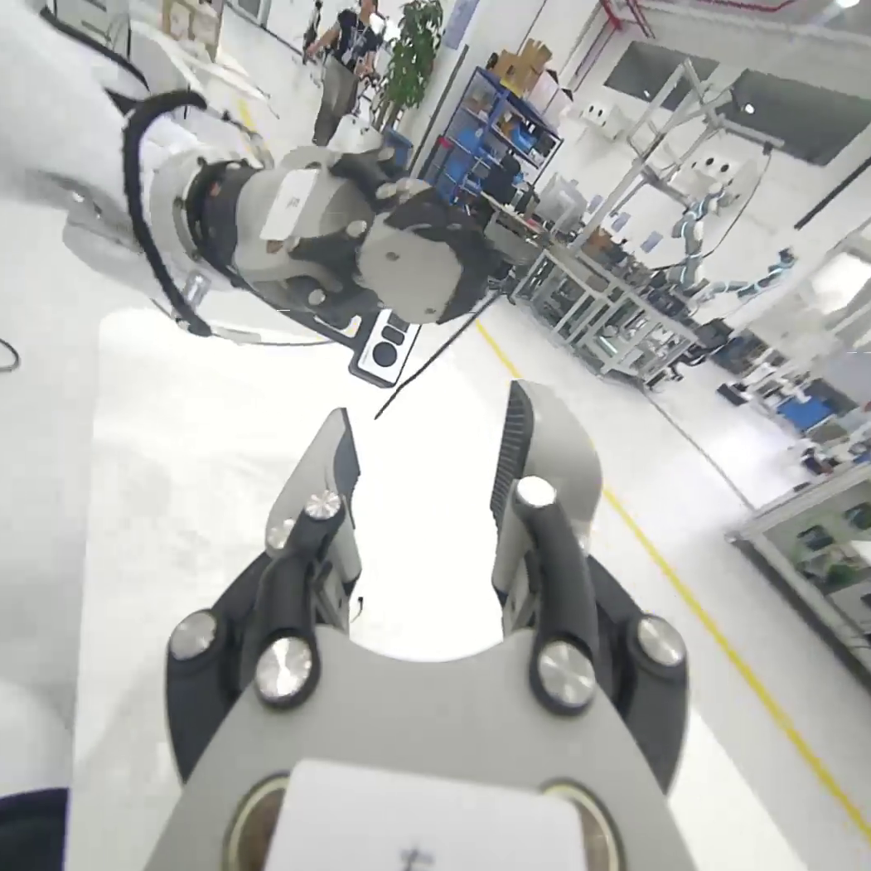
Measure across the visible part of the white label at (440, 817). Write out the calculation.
Physical span ≈ 3.4 cm
Edge pixels: (279, 817), (578, 817)
Apparent span = 578 - 279 = 299 px
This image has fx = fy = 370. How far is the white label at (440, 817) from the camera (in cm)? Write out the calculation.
Depth = focal length × physical span / apparent span = 370 × 3.4 / 299 = 4.2 cm
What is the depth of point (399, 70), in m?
4.423
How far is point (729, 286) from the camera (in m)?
3.875
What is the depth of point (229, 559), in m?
0.314
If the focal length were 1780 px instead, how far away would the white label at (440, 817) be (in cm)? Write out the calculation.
Depth = focal length × physical span / apparent span = 1780 × 3.4 / 299 = 20.2 cm
